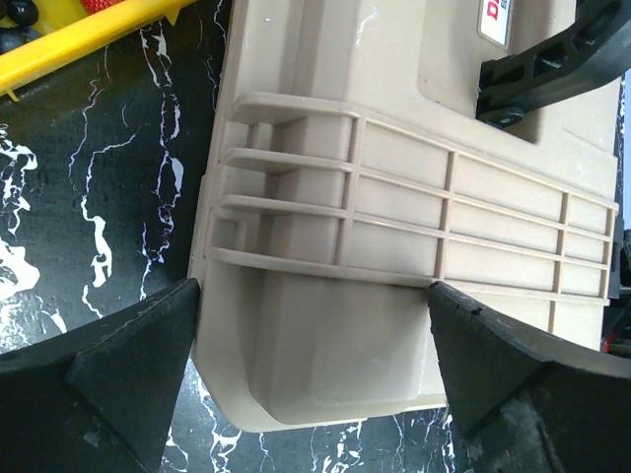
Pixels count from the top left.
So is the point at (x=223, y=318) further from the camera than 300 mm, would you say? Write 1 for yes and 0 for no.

0

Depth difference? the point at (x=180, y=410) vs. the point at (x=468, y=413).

209 mm

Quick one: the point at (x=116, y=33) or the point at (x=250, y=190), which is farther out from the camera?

the point at (x=116, y=33)

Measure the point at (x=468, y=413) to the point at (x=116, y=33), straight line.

276 mm

